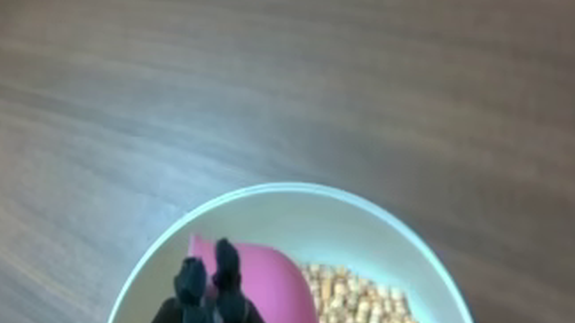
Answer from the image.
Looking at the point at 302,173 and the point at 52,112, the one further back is the point at 52,112.
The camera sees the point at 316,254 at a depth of 12.4 in.
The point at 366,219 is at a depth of 10.7 in.
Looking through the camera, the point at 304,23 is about 18.2 in away.
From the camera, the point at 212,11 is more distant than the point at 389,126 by 4.1 in.
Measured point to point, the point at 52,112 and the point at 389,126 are 12.0 in apart.
